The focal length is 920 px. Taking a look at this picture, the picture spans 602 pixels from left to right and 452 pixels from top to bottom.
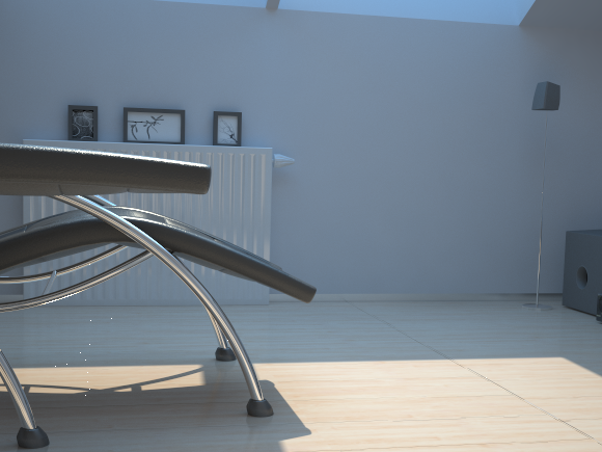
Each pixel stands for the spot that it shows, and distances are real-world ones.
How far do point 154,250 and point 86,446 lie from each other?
0.54 m

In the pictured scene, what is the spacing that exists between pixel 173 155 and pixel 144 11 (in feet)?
2.37

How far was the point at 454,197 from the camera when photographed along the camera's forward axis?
500 cm

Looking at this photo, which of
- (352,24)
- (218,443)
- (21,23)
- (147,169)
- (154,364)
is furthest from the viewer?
(352,24)

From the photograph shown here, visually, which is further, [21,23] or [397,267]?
[397,267]

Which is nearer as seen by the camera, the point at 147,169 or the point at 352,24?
the point at 147,169

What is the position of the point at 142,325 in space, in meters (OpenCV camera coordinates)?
(-0.69, 0.43, 3.99)

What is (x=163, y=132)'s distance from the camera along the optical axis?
15.1ft

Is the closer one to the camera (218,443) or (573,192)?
(218,443)

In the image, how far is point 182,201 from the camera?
457 cm

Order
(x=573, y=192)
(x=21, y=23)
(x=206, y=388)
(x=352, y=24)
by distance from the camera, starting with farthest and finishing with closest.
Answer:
1. (x=573, y=192)
2. (x=352, y=24)
3. (x=21, y=23)
4. (x=206, y=388)

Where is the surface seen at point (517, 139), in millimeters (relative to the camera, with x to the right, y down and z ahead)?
(1189, -472, 5056)

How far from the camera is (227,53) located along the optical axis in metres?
4.70

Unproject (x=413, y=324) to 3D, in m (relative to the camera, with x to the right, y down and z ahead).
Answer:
(0.52, 0.45, 4.20)

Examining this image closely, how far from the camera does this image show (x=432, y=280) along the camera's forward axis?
5.00 m

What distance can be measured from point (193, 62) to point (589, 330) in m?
2.32

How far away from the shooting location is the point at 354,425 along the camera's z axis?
248cm

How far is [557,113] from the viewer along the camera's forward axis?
16.7ft

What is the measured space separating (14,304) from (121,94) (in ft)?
7.53

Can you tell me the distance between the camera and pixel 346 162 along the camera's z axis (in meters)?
4.86

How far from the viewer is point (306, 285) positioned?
8.75 feet

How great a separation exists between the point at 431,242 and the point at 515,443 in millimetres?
2684

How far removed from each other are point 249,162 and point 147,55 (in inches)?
28.6
